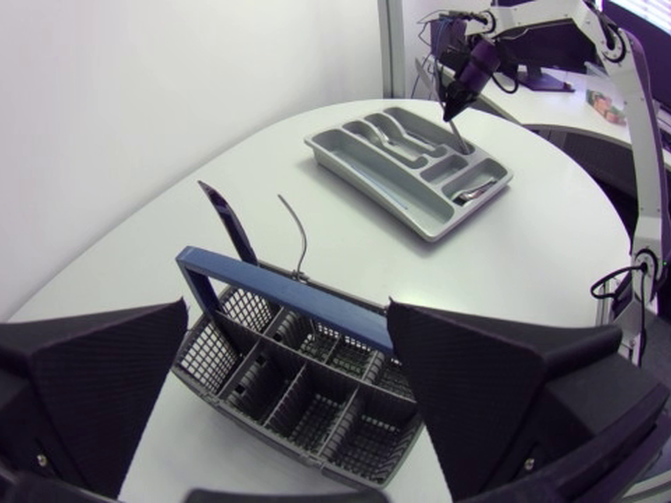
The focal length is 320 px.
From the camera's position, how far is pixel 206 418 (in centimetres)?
32.4

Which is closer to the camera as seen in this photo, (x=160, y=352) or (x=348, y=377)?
(x=160, y=352)

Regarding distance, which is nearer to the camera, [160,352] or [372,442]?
[160,352]

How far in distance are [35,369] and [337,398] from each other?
1.024 ft

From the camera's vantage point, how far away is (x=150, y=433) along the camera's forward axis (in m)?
0.30

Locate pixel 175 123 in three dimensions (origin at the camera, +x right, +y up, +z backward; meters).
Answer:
(-0.363, 0.295, -0.619)

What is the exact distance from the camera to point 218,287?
0.46 metres

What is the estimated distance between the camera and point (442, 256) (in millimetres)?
476

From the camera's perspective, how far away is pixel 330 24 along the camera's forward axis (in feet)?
2.84

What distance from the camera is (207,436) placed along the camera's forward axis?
1.010ft

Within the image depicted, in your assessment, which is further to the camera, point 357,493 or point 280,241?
point 280,241

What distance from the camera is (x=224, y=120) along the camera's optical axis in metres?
0.73

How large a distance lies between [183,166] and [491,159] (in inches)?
27.88

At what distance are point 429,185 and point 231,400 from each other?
45.2 cm

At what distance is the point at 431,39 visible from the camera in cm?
118.9

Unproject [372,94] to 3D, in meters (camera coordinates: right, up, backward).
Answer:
(0.177, 0.663, -1.232)

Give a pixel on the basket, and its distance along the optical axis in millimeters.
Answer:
(306, 391), 295 millimeters

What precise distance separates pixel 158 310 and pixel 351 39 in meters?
1.21
